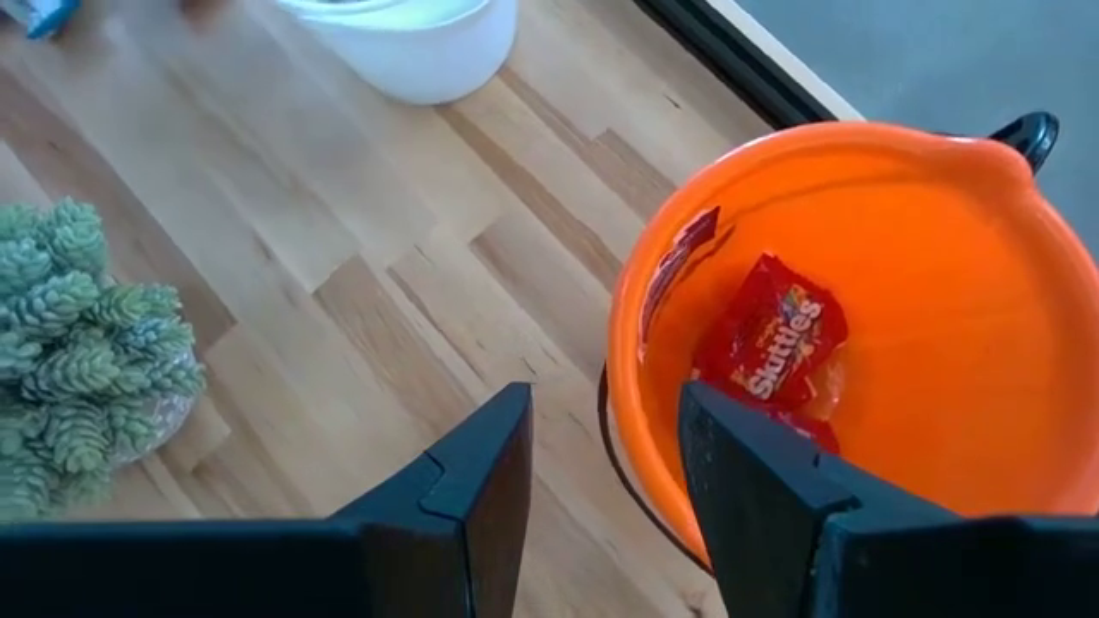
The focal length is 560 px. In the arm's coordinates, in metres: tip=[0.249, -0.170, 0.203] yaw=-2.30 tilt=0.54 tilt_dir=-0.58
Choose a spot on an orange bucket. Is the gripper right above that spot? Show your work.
Orange bucket: pixel (962, 258)
Spot straight below the gripper: (614, 405)
Gap right in the image ≈ 0.137 m
Gap up in the image ≈ 0.057 m
Image right, in the arm's axes = (cos(yaw), sin(yaw)) = (cos(-2.30), sin(-2.30)) = (-0.666, -0.746)
Image up, in the arm's axes = (-sin(yaw), cos(yaw)) = (0.746, -0.666)
Move = gap right × image right + gap up × image up = 0.137 × (-0.666, -0.746) + 0.057 × (0.746, -0.666) = (-0.049, -0.140) m
Target = tip + move = (0.249, -0.170) + (-0.049, -0.140) = (0.200, -0.310) m
Distance to move = √((-0.049)² + (-0.140)²) = 0.148 m
Lined up (within 0.02 m)? 0.148 ≥ 0.02, so no
